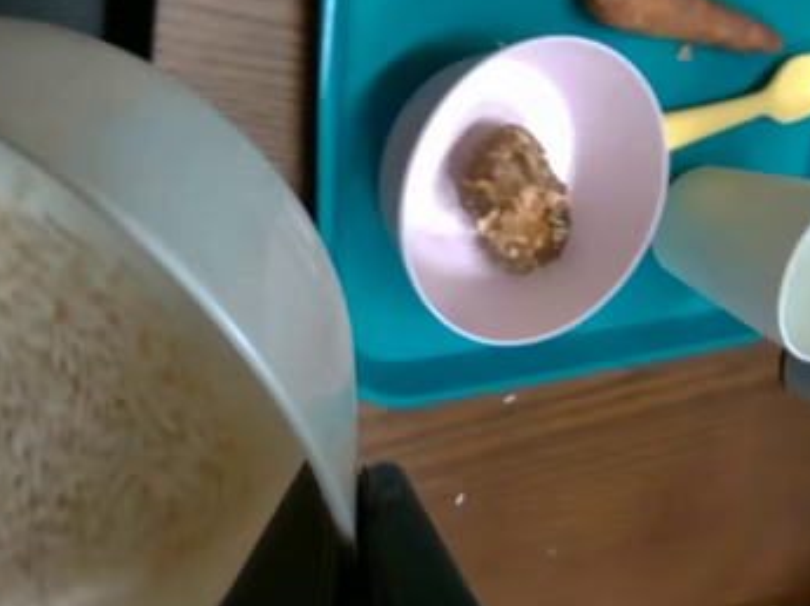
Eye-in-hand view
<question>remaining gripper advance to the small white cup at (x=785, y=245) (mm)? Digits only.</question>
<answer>195</answer>
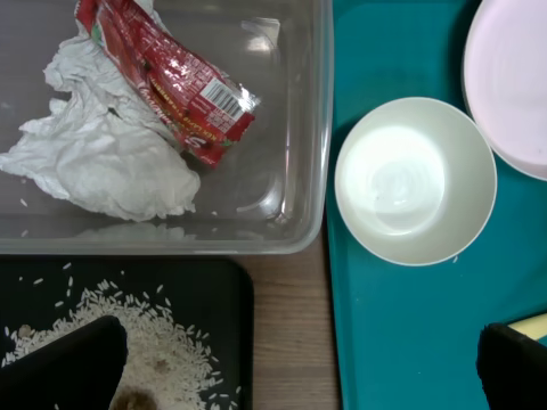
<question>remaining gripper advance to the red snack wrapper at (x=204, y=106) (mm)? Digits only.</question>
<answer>195</answer>
